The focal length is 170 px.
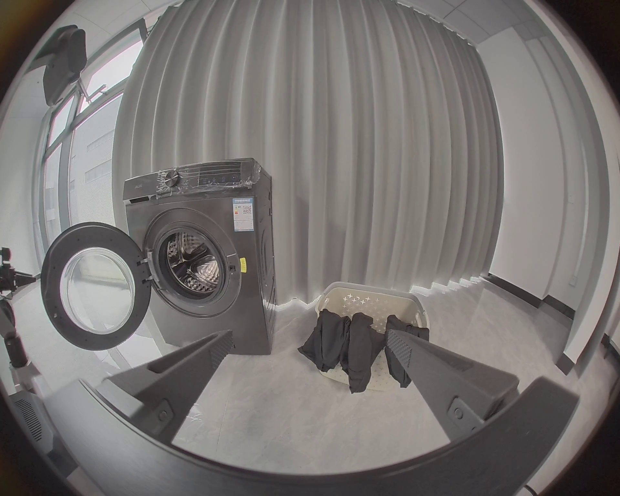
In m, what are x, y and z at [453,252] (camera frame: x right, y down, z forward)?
(1.236, 0.037, 1.171)

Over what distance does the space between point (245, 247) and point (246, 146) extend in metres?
0.68

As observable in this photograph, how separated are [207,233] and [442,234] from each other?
1515 millimetres

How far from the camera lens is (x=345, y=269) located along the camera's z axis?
1087 millimetres

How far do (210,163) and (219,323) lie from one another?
0.63 meters

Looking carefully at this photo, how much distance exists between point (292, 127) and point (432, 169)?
3.446 ft

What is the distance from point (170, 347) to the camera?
0.66 meters

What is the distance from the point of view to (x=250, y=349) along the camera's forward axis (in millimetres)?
683

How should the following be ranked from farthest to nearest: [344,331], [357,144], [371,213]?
[371,213] > [357,144] > [344,331]

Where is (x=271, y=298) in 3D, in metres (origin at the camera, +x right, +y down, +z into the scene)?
(-0.201, 0.267, 0.851)

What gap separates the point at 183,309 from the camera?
0.60m

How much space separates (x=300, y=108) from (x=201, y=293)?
3.700ft

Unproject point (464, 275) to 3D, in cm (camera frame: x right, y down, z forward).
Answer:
(155.2, 28.4, 130.8)

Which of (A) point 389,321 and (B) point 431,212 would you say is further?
(B) point 431,212

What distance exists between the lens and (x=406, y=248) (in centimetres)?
114.7

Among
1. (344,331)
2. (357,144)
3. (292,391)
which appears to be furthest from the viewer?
(357,144)

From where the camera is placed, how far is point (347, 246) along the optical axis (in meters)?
1.04

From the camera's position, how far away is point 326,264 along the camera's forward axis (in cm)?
113.8

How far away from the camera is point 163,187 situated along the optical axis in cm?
45.9

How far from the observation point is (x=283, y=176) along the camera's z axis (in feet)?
3.00

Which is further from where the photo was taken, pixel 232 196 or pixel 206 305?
pixel 206 305

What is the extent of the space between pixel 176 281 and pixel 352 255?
1009 mm

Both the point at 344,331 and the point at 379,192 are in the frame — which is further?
the point at 379,192
